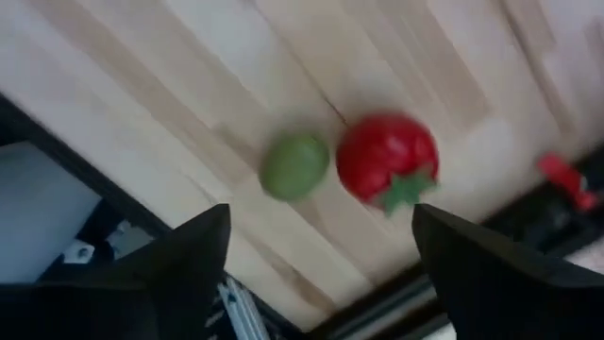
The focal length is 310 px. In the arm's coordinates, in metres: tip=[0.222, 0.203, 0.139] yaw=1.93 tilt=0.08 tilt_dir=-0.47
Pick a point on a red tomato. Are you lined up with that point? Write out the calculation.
Red tomato: pixel (387, 160)
Spot straight below the gripper: (326, 116)
Offset right in the picture ≈ 0.039 m
Offset up in the picture ≈ -0.013 m
Picture right, in the arm's axes = (cos(yaw), sin(yaw)) = (cos(1.93), sin(1.93)) = (-0.352, 0.936)
Picture up, in the arm's axes = (-sin(yaw), cos(yaw)) = (-0.936, -0.352)
Move = offset right × picture right + offset up × picture up = 0.039 × (-0.352, 0.936) + (-0.013) × (-0.936, -0.352) = (-0.002, 0.041) m
Goal = tip + move = (0.222, 0.203) + (-0.002, 0.041) = (0.220, 0.244) m
Length of the move = √((-0.002)² + 0.041²) = 0.041 m
Lined up (within 0.02 m)? 0.041 ≥ 0.02, so no
